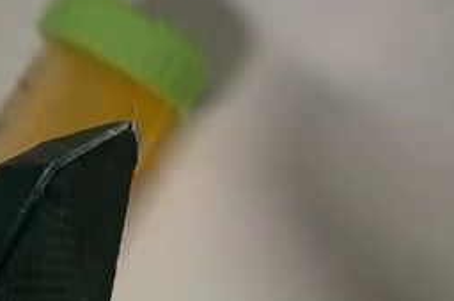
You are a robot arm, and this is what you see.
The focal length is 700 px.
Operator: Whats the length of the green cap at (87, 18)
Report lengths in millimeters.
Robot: roughly 35 mm
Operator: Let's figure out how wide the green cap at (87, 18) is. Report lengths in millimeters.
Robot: roughly 12 mm
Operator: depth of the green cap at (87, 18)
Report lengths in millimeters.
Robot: roughly 138 mm
